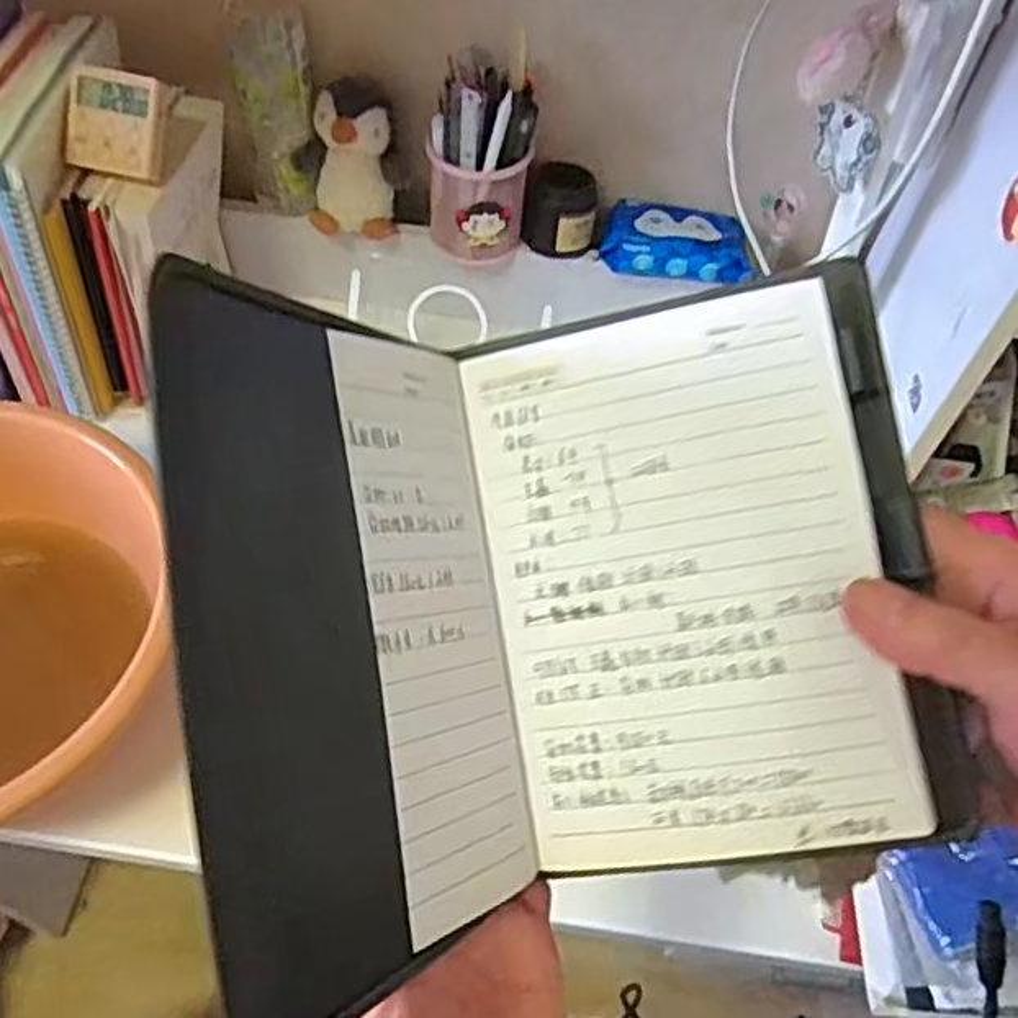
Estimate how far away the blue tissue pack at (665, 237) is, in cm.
81.9
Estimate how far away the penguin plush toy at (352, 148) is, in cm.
80.1
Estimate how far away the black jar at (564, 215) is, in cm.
82.2
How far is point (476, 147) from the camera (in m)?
0.745
